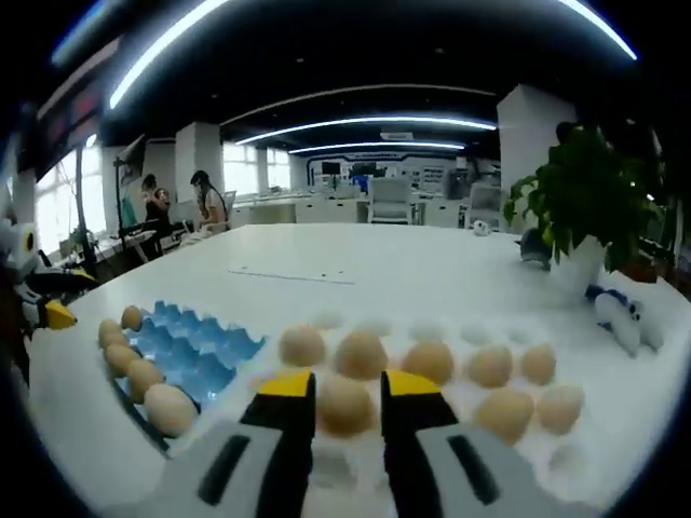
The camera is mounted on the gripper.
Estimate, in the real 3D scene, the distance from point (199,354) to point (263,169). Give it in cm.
I'd say 654.2 centimeters.

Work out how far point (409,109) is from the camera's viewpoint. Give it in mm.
3624 millimeters, roughly.

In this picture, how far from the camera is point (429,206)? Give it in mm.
Around 2329 millimeters.

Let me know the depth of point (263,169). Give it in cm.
Roughly 564.5 centimeters.

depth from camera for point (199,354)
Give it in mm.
That's 174 millimeters.

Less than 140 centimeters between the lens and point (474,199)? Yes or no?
No

